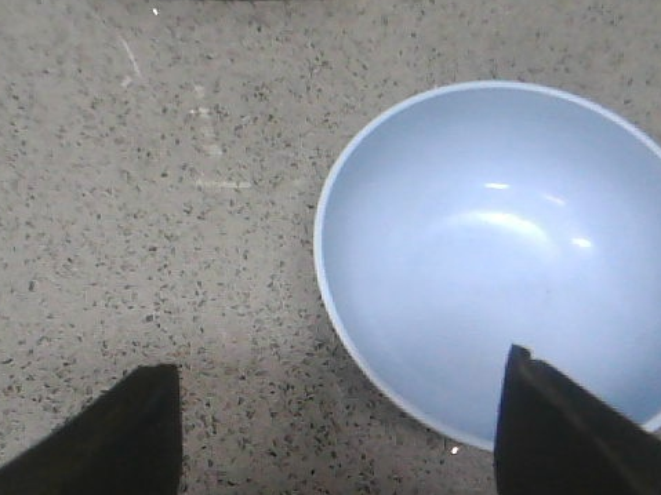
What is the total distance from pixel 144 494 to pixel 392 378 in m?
0.153

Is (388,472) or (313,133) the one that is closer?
(388,472)

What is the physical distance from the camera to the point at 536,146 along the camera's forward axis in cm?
26.3

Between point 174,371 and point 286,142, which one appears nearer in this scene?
point 174,371

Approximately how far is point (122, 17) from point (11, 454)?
0.203 meters

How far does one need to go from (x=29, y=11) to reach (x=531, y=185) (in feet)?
0.809

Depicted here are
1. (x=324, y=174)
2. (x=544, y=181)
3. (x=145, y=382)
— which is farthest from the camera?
(x=324, y=174)

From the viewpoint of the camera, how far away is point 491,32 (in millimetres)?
330

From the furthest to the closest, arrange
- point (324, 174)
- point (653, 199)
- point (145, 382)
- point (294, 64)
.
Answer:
point (294, 64), point (324, 174), point (653, 199), point (145, 382)

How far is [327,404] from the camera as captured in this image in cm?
25.2

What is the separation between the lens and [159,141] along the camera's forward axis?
297mm

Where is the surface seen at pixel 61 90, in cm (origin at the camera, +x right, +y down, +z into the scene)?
(-12.1, -7.1, 30.7)

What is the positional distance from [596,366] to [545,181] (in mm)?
74

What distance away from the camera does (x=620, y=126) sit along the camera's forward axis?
0.241 metres

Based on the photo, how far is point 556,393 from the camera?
0.318 feet

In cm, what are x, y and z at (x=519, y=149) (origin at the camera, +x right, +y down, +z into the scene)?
(7.4, -3.8, 26.5)

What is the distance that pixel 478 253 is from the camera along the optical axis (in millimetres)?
274

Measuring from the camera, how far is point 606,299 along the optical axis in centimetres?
25.7

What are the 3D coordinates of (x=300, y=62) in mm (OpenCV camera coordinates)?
(-14, -87, 319)

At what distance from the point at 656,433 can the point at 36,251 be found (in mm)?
249

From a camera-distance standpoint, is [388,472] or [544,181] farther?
[544,181]

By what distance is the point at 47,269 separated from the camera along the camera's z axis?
27.1cm

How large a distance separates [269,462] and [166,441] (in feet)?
0.494
